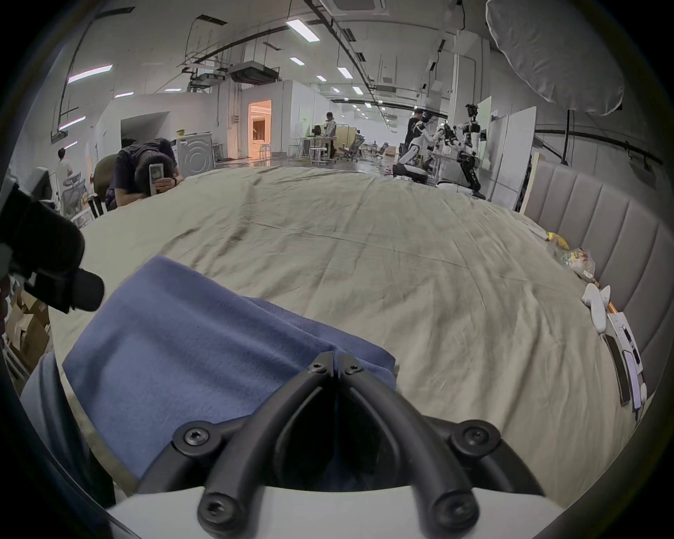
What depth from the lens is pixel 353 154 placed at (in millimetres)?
5781

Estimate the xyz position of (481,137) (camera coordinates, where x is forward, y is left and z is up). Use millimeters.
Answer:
(1702, -1826, 1669)

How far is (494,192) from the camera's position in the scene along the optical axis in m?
2.462

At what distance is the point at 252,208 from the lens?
1.238ft

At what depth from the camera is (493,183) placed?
8.138ft

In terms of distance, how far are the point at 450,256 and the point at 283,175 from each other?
27.48 inches

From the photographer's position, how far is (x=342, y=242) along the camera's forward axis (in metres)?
0.286

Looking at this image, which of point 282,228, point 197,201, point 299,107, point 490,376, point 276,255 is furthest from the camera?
point 299,107

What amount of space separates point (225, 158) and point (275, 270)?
785.5cm

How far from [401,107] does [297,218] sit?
751.5cm

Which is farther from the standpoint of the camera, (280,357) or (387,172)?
(387,172)

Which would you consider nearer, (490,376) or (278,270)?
(490,376)

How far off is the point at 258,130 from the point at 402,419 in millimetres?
8379

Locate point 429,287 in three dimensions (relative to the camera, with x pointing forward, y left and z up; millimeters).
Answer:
(218, -109, -21)

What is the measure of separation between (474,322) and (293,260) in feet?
0.724

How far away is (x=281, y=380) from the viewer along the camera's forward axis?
0.375 ft

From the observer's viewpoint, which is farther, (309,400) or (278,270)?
(278,270)

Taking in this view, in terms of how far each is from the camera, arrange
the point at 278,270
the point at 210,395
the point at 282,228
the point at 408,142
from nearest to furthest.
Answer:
1. the point at 210,395
2. the point at 278,270
3. the point at 282,228
4. the point at 408,142

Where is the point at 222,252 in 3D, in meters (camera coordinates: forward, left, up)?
(0.240, 0.155, 0.024)

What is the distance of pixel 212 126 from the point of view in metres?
5.059

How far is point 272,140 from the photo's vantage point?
5882 millimetres

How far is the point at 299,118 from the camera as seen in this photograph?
5.634 meters

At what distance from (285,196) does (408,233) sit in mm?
307
